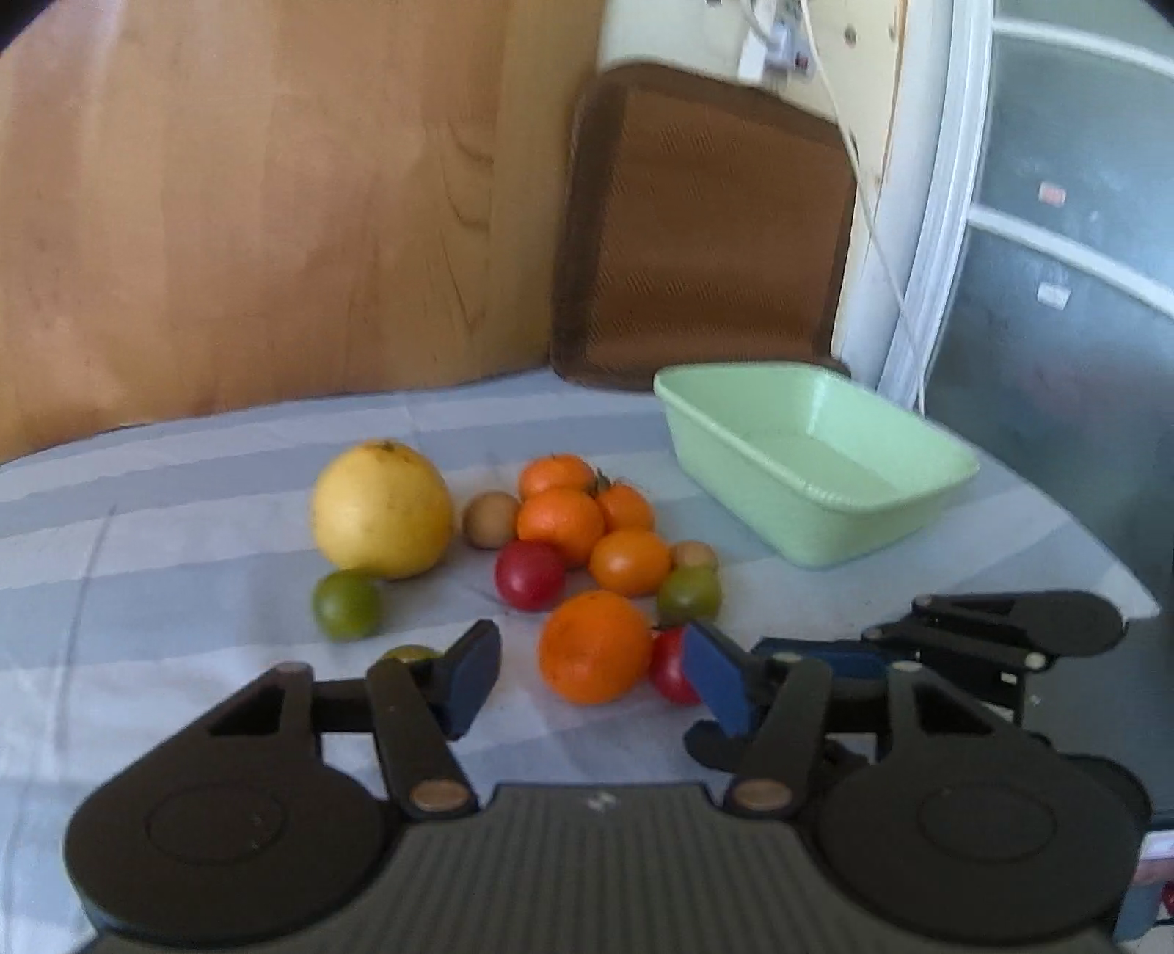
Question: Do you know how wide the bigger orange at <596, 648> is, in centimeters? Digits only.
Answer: 4.0

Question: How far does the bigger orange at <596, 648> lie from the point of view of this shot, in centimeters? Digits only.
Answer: 17.4

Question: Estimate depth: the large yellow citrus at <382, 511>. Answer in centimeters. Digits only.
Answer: 20.4

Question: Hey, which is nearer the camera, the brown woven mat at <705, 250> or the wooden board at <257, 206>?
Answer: wooden board

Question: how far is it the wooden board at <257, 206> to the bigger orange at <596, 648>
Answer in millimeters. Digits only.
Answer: 372

